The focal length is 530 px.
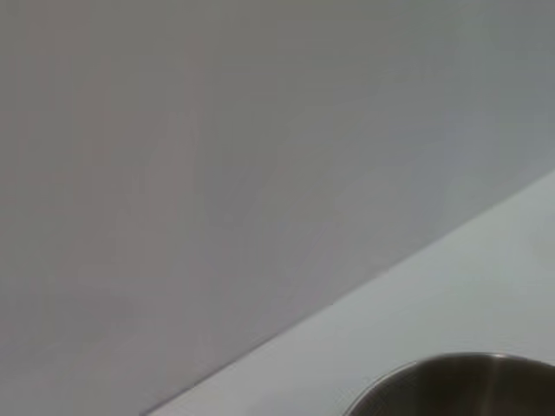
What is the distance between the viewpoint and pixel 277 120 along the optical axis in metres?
0.378

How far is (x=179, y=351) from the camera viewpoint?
44.5cm

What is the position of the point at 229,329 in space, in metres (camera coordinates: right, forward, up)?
(-0.038, 0.471, -0.107)

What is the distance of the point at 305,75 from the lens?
374mm

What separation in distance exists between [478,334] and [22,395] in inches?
15.45

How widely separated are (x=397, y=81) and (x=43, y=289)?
1.018ft

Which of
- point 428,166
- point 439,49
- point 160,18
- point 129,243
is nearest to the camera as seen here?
point 160,18

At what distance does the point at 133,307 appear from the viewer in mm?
388

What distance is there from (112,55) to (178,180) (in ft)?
0.311

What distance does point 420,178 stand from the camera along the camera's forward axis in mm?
532

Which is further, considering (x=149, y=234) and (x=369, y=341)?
(x=369, y=341)

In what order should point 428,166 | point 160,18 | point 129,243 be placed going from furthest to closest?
point 428,166
point 129,243
point 160,18

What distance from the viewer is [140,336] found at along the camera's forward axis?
40.8cm

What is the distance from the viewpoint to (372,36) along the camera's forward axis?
0.396 meters

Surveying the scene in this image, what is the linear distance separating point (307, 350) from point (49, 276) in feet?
0.886

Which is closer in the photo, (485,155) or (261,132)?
(261,132)

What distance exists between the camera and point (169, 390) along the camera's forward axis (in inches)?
18.30

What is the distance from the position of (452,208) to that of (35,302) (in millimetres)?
443

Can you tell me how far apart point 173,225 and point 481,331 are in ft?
1.049

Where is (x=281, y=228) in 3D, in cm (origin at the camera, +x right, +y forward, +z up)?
(0.8, 44.6, -1.5)

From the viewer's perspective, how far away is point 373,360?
496mm

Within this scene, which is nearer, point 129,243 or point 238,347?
point 129,243

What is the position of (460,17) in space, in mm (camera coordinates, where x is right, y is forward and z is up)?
(159, 450, 163)
